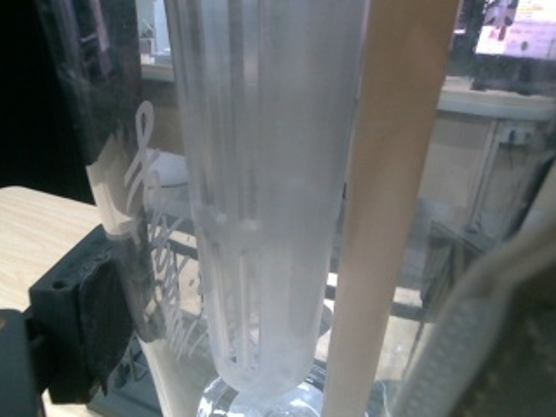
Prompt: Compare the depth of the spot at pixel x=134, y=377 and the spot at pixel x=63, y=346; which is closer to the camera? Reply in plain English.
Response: For the spot at pixel x=134, y=377 versus the spot at pixel x=63, y=346, closer to the camera is the spot at pixel x=63, y=346.

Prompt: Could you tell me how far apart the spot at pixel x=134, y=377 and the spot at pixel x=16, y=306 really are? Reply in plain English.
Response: The 3D distance between the spot at pixel x=134, y=377 and the spot at pixel x=16, y=306 comes to 6.7 inches.

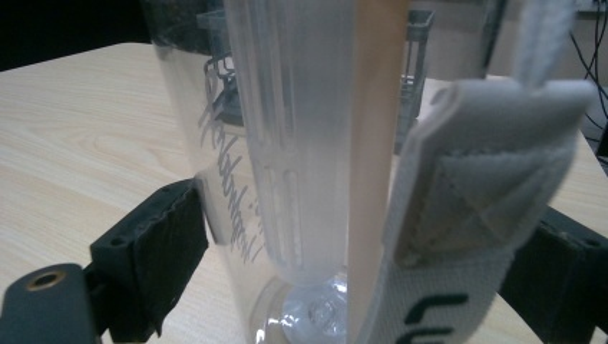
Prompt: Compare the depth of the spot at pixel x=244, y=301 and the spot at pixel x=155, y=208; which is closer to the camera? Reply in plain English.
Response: For the spot at pixel x=244, y=301 versus the spot at pixel x=155, y=208, closer to the camera is the spot at pixel x=155, y=208.

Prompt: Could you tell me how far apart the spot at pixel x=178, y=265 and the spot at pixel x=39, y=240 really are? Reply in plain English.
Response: The 3D distance between the spot at pixel x=178, y=265 and the spot at pixel x=39, y=240 comes to 7.3 inches.

